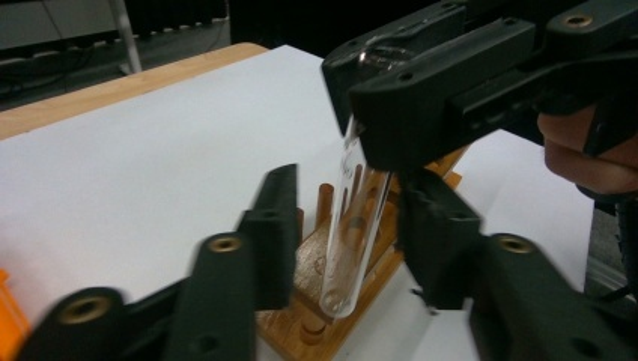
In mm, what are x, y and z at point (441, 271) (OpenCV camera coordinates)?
(28, 20, 73)

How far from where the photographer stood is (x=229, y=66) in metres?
0.499

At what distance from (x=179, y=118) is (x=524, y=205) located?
388 mm

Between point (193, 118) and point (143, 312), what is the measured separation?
1.150 feet

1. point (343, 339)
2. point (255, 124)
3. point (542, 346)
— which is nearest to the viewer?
point (542, 346)

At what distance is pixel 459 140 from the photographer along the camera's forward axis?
7.4cm

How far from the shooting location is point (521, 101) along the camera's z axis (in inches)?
2.81

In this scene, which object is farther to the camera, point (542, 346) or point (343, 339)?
point (343, 339)

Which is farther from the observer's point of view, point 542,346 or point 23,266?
point 23,266

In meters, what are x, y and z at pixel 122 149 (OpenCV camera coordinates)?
(-0.196, -0.031, 0.326)

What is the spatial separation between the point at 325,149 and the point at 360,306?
7.53 inches

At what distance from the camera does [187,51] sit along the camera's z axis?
1.973m

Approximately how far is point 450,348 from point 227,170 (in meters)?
0.239

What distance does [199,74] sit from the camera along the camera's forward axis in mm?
503

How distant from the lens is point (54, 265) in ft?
0.742

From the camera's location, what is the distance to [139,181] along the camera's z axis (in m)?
0.296

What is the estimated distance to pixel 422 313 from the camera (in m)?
0.231

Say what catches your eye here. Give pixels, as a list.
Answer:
- tube (354, 226)
- wooden peg rack (319, 263)
